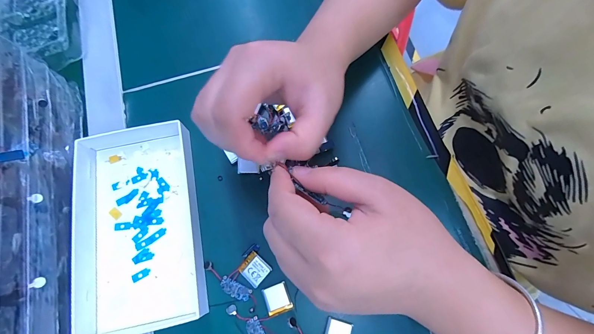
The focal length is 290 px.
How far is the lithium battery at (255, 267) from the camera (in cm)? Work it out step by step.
Edges: (245, 256), (266, 277)
Physical span ≈ 2.5 cm
Apparent span = sqrt((266 - 245)^2 + (277 - 256)^2) = 30 px
Depth = focal length * physical span / apparent span = 290 * 2.5 / 30 = 24.2 cm
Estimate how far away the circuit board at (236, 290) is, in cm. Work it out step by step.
Edges: (220, 281), (249, 297)
Physical span ≈ 2.9 cm
Apparent span = sqrt((249 - 220)^2 + (297 - 281)^2) = 33 px
Depth = focal length * physical span / apparent span = 290 * 2.9 / 33 = 25.5 cm
